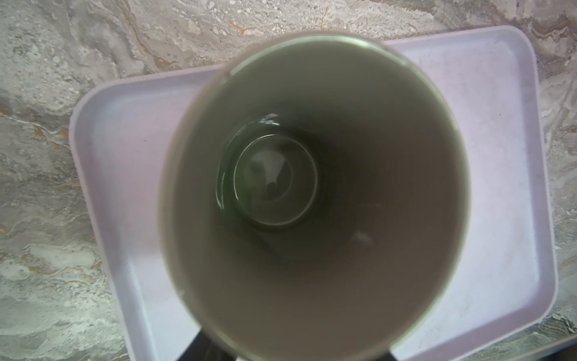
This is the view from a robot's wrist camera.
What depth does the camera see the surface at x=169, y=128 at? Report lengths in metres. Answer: Somewhere near 0.146m.
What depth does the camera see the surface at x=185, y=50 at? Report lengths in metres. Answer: Somewhere near 0.149m.
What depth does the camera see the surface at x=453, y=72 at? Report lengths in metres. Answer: Somewhere near 0.186m.
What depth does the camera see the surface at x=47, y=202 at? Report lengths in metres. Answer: Somewhere near 0.138m.
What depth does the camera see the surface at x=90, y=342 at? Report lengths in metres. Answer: Somewhere near 0.146m.
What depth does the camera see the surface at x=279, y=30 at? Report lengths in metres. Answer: Somewhere near 0.160m.
